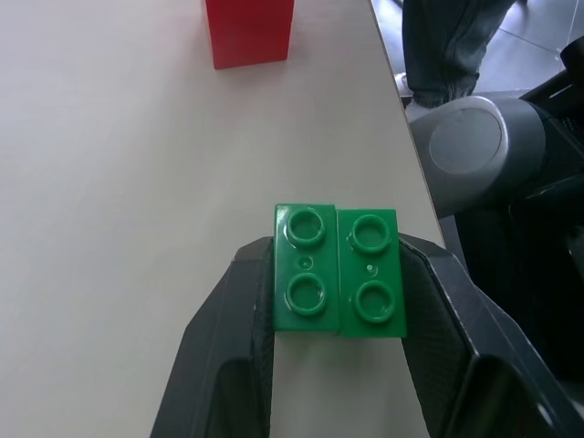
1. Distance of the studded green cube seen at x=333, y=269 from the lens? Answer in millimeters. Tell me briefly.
In camera coordinates, the studded green cube seen at x=333, y=269 has a depth of 87 millimeters.
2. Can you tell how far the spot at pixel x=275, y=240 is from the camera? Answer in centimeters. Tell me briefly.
The camera is separated from the spot at pixel x=275, y=240 by 9.1 centimeters.
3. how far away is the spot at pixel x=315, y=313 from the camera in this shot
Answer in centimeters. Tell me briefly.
The spot at pixel x=315, y=313 appears at a camera distance of 8.1 centimeters.
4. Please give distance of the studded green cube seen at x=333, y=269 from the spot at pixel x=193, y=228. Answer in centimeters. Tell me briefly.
Straight-line distance, the studded green cube seen at x=333, y=269 to the spot at pixel x=193, y=228: 5.2 centimeters.
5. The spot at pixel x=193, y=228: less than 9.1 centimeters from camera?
No
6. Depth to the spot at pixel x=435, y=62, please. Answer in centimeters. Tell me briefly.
In this image, the depth of the spot at pixel x=435, y=62 is roughly 91.4 centimeters.
